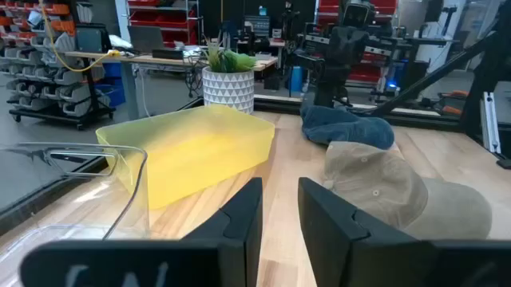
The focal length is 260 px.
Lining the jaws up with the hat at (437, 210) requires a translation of 22 cm right and 13 cm down.
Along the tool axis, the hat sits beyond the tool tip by 18 cm.
